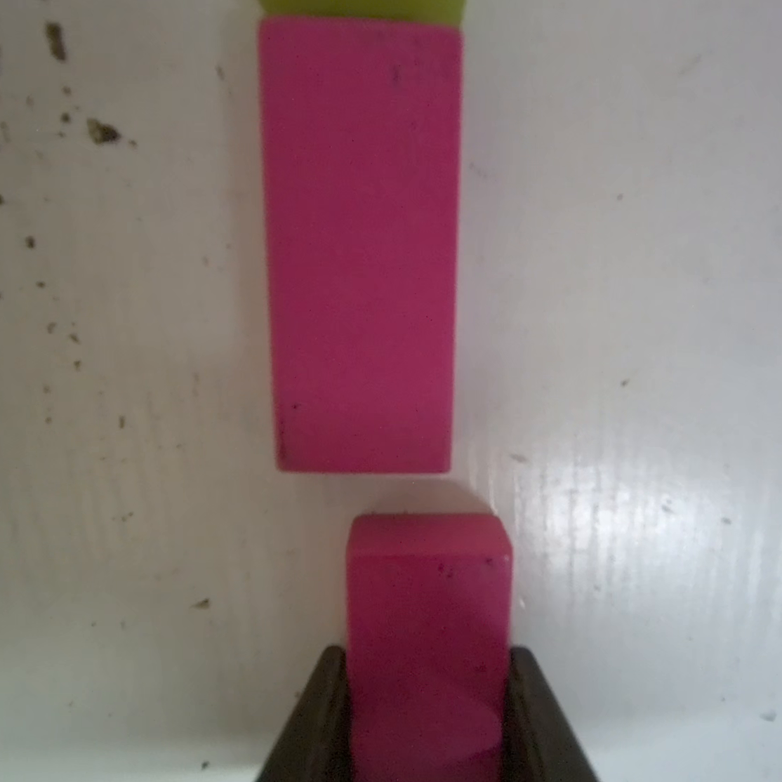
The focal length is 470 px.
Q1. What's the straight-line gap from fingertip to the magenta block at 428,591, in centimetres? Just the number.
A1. 2.6

